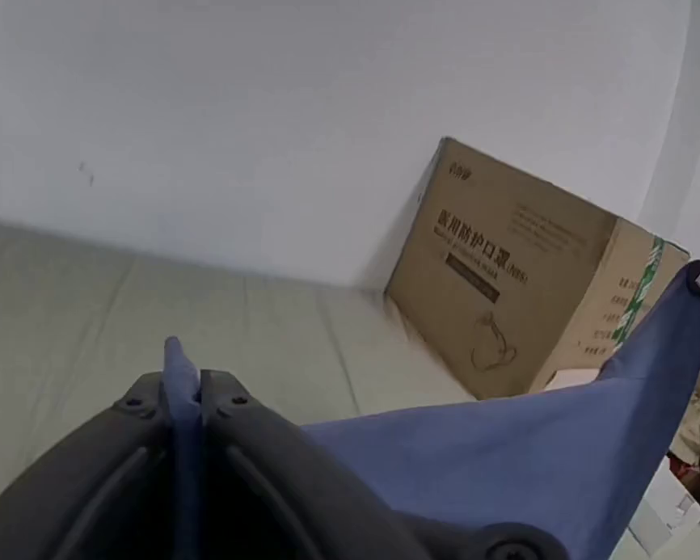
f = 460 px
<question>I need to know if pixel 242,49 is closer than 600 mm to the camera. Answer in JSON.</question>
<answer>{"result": false}</answer>
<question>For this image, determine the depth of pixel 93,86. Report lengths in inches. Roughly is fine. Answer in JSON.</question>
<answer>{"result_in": 32}</answer>
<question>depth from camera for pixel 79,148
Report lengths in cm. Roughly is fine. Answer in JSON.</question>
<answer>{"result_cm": 86}</answer>
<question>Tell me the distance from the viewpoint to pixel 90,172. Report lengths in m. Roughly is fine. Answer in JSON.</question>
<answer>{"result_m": 0.90}</answer>
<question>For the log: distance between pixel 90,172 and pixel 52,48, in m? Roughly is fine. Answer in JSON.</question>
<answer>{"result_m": 0.30}</answer>
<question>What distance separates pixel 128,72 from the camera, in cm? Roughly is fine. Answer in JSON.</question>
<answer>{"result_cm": 83}</answer>
